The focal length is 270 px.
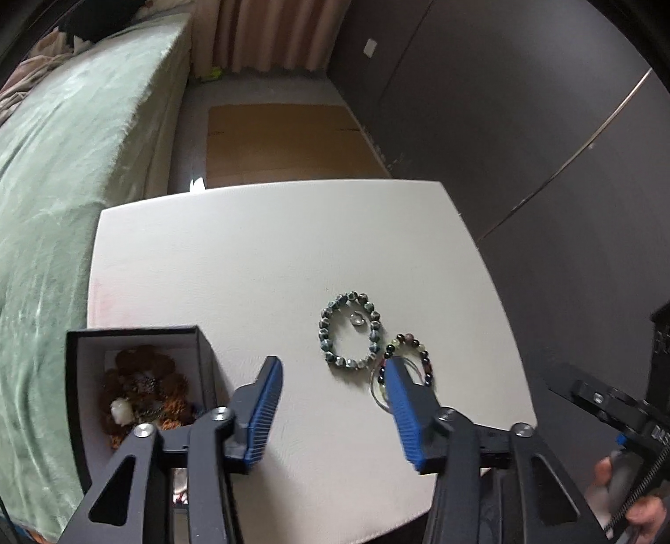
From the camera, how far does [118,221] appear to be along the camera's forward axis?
208 millimetres

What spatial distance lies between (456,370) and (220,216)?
0.911 feet

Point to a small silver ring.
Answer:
(355, 319)

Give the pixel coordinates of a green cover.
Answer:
[54,216]

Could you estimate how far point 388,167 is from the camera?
3.381 ft

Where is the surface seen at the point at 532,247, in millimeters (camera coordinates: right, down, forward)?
(477, -70, 525)

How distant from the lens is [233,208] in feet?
0.823

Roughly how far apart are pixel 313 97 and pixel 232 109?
435 mm

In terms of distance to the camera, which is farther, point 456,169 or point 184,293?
point 456,169

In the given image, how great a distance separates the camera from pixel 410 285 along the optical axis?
0.266m

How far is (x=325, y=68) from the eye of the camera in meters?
1.322

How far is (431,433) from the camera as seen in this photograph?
0.067 meters

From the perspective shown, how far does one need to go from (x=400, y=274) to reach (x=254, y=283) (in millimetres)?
142

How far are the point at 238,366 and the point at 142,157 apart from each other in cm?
45.1

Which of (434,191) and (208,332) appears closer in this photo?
(208,332)

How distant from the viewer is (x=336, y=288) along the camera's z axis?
0.243m

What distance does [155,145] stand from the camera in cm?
47.3

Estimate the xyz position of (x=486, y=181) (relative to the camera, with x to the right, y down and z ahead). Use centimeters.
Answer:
(40.9, -25.4, 62.5)

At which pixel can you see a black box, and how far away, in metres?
(137, 382), 0.142 metres

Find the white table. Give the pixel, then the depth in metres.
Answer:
(242, 260), 0.230 metres

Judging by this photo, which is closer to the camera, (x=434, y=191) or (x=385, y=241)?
(x=385, y=241)
